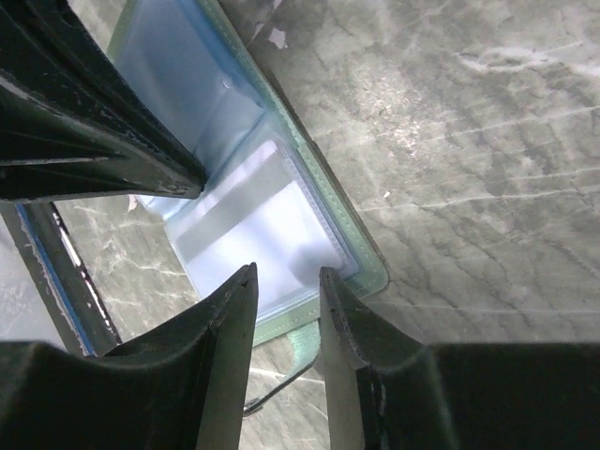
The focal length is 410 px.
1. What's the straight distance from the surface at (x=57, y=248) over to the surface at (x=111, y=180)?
8.6 inches
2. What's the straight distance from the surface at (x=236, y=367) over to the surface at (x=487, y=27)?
4.2 inches
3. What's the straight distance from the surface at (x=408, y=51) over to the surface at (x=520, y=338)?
3.5 inches
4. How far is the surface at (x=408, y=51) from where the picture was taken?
4.6 inches
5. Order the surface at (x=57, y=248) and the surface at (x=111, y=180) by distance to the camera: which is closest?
the surface at (x=111, y=180)
